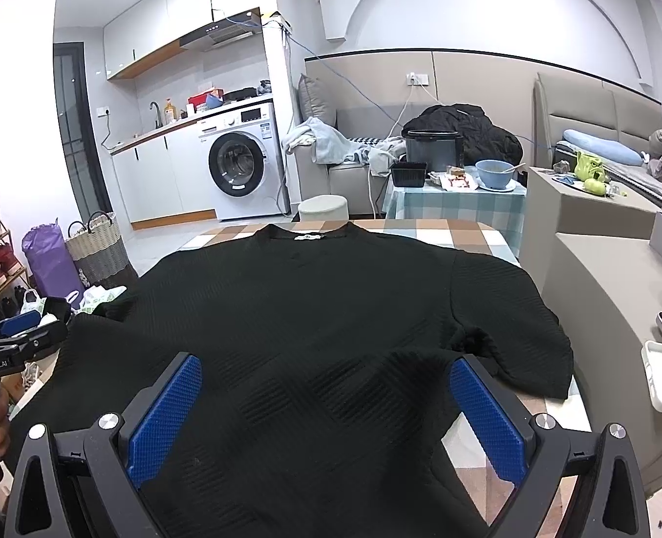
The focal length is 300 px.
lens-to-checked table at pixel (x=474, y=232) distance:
1.7 feet.
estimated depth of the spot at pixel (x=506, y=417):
0.2 feet.
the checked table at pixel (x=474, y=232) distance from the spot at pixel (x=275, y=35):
6.8 feet.
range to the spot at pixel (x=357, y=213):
6.4 feet.
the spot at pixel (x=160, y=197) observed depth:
8.4 feet.
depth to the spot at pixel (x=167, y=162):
7.8 feet.
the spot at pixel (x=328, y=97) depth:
7.0 feet.
